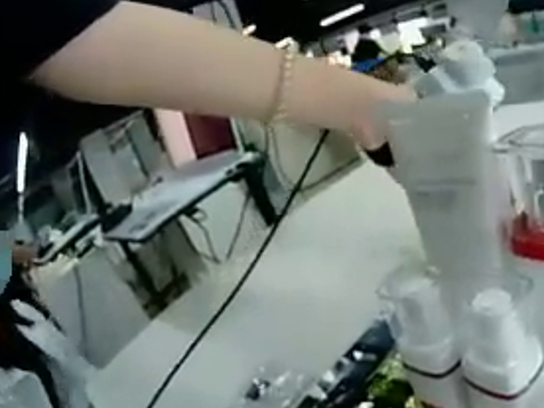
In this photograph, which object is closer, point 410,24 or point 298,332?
point 298,332

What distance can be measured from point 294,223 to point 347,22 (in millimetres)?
4869

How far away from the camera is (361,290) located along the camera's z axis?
41.8 centimetres

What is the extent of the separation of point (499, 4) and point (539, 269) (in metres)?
5.455

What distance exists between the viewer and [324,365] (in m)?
0.330

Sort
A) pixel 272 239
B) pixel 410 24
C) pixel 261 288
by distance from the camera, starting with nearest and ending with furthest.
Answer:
pixel 261 288
pixel 272 239
pixel 410 24

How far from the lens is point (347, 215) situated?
650 millimetres

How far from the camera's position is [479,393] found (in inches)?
5.40

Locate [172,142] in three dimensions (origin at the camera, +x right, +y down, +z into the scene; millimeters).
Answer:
(-244, -153, 983)

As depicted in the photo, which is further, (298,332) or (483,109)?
(298,332)

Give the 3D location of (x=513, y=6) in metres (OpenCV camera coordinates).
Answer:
(2.585, -2.610, 4.088)

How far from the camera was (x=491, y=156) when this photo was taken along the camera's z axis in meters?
0.150

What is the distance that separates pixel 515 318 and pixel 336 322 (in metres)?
0.273

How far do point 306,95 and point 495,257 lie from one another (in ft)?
0.767

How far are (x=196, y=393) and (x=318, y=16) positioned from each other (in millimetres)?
5226

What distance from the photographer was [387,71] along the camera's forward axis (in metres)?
2.936

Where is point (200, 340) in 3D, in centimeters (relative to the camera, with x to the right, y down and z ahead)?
(-9.3, 15.8, 48.9)

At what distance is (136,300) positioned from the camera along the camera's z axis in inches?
75.16

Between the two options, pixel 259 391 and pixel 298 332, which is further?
pixel 298 332

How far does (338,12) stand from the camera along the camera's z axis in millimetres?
4888

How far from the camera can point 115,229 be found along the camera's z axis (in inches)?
33.41

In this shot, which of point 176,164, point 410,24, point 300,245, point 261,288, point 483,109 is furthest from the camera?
point 410,24

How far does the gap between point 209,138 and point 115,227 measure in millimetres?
276
